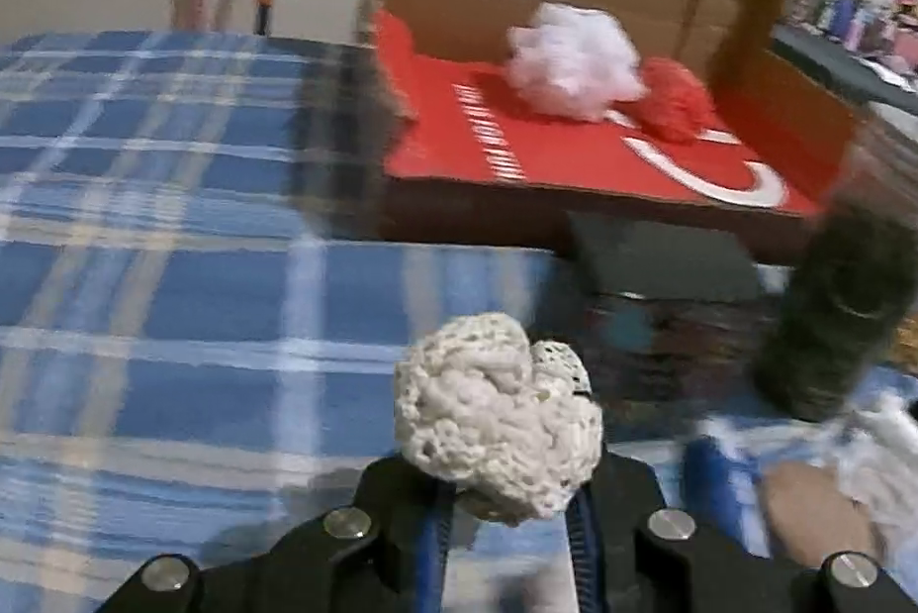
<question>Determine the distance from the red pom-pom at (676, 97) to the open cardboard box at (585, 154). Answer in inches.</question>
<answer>Estimated: 4.2 inches.</answer>
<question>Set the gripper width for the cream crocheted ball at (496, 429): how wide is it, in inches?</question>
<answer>My estimate is 1.4 inches.</answer>
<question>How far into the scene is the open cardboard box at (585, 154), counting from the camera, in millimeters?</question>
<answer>That's 378 millimeters.</answer>
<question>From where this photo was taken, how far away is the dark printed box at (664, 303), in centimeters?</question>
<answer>It's 16.5 centimeters away.</answer>
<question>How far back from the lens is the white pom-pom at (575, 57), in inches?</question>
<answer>That's 15.3 inches.</answer>
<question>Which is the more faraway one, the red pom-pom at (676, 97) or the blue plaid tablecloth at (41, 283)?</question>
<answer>That's the red pom-pom.</answer>
